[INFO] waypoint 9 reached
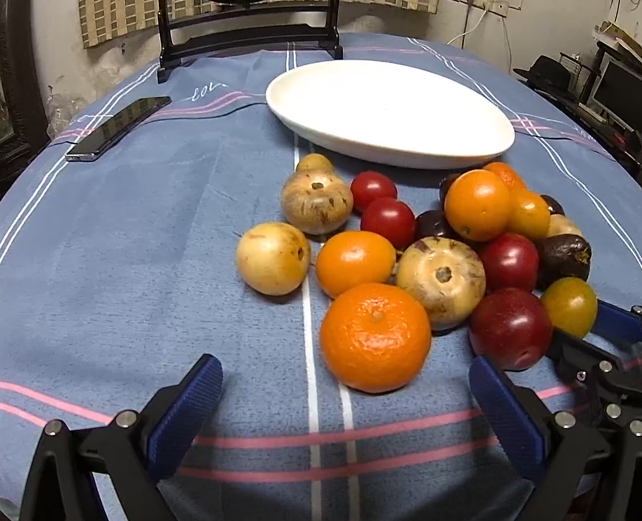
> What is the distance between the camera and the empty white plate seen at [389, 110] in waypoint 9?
The depth is 29.9 cm.
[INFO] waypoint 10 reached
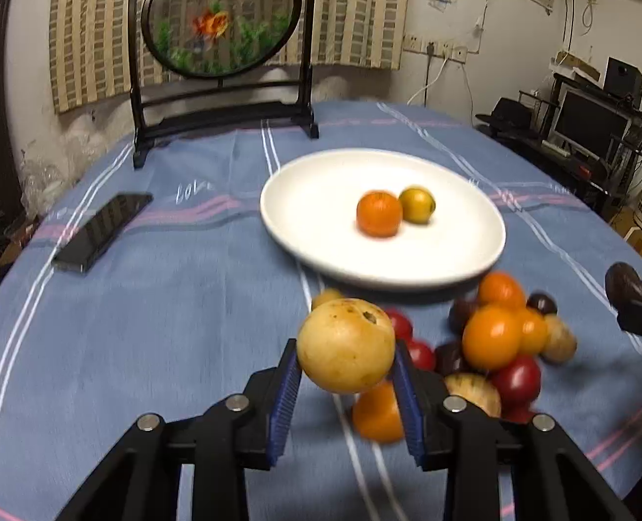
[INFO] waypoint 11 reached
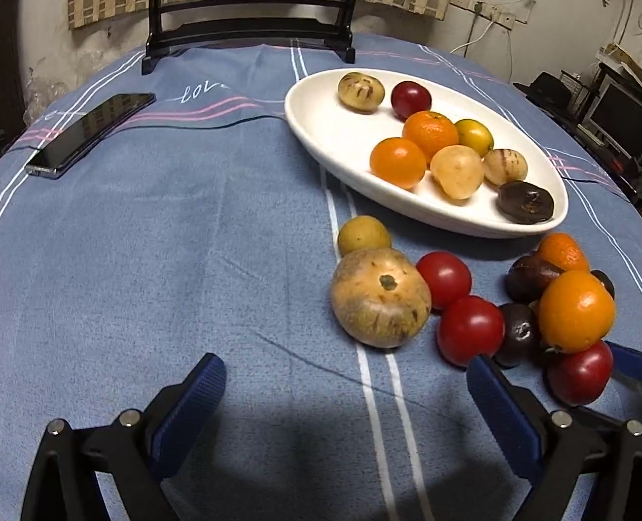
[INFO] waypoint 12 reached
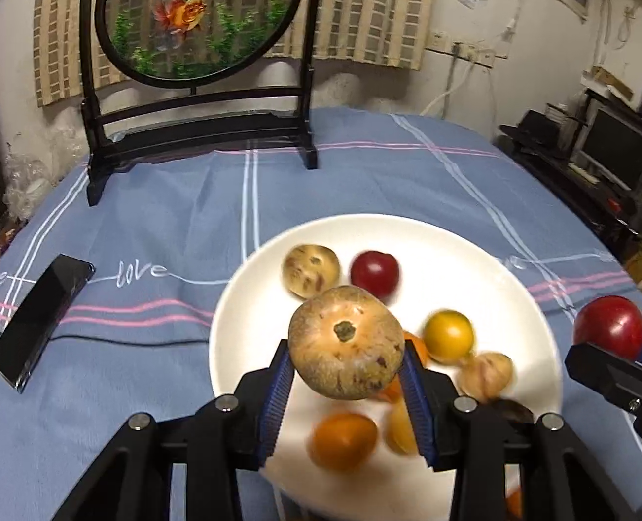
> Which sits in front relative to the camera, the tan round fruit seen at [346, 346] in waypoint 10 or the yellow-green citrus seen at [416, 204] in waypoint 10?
The tan round fruit.
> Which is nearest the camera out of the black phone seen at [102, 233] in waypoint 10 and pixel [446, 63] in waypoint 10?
That's the black phone seen at [102, 233] in waypoint 10.
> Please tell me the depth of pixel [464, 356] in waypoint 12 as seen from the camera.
That's 18.0 cm.
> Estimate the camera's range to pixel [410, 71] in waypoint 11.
That's 41.5 cm.
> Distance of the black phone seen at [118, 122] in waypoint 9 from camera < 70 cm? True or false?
True
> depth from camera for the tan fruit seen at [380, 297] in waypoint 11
The tan fruit seen at [380, 297] in waypoint 11 sits about 11.5 cm away.
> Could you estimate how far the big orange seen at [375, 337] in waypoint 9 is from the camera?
It's about 10.4 cm away.
